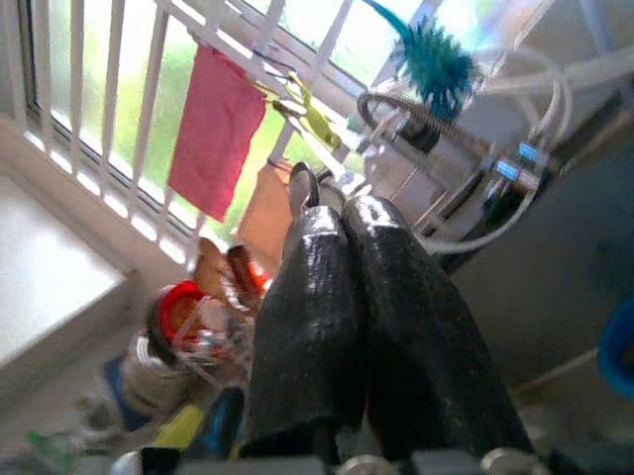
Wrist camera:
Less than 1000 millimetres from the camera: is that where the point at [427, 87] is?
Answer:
Yes.
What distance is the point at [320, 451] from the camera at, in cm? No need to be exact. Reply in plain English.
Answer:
From where the picture was taken, the point at [320, 451] is about 6 centimetres away.
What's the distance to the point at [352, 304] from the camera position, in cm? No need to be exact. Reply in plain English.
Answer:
The point at [352, 304] appears at a camera distance of 6 centimetres.
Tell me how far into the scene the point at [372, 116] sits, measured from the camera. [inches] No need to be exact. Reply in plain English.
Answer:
From the lens, the point at [372, 116] is about 22 inches away.
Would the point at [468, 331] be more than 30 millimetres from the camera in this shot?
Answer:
Yes.
